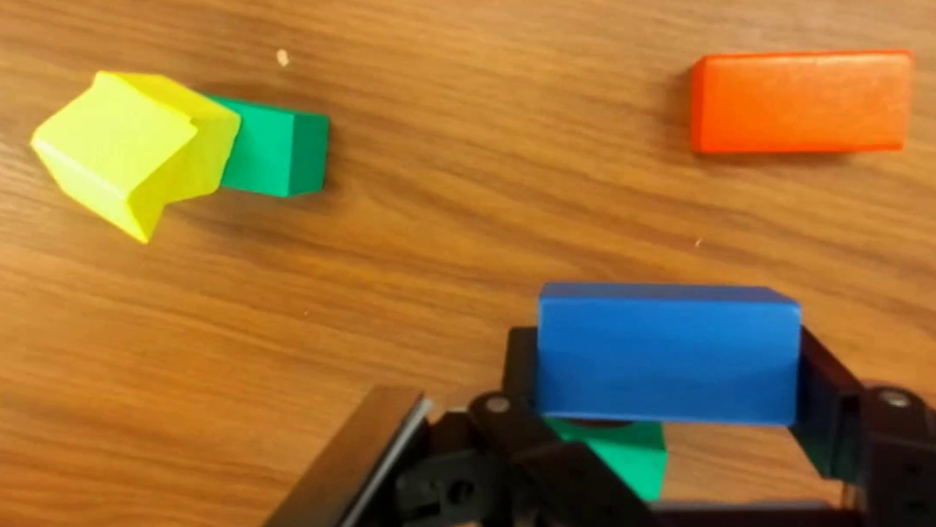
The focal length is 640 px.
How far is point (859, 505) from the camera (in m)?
0.09
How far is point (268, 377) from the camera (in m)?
0.27
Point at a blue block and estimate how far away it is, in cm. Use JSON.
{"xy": [668, 359], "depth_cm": 15.2}
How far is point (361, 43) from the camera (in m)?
0.23
